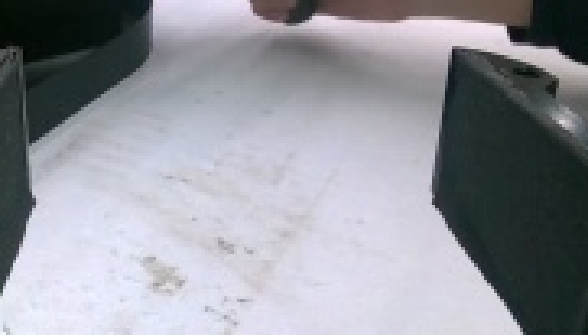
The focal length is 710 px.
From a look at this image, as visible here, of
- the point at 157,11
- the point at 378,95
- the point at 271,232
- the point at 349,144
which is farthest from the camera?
the point at 157,11

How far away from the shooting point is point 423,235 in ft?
1.03

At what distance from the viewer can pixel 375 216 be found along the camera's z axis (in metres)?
0.32

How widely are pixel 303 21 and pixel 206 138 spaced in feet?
0.41

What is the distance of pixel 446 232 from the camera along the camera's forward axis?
31.8 centimetres

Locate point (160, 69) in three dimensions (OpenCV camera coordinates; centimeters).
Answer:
(-7.9, -5.8, 41.3)

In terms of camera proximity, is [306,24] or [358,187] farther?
[306,24]

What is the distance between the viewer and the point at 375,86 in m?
0.42

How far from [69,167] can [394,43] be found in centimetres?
24.0

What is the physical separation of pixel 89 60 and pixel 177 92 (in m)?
0.06

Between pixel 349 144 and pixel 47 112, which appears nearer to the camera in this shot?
pixel 47 112

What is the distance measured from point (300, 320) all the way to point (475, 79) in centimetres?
17.7

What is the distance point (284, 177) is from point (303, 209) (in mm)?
26

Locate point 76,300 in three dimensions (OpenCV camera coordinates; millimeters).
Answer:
(-80, 49, 257)

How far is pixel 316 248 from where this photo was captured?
11.78 inches

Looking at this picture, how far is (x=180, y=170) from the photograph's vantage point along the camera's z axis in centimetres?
33.1

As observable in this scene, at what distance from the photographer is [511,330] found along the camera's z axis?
0.28 metres

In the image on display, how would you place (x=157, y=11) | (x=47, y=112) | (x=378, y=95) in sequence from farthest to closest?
(x=157, y=11)
(x=378, y=95)
(x=47, y=112)

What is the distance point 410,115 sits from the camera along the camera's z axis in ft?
1.30

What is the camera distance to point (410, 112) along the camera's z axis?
0.40 metres

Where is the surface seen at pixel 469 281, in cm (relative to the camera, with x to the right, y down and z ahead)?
(6.6, 4.3, 29.4)

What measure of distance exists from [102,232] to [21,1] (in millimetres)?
162

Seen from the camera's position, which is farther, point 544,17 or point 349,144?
point 544,17
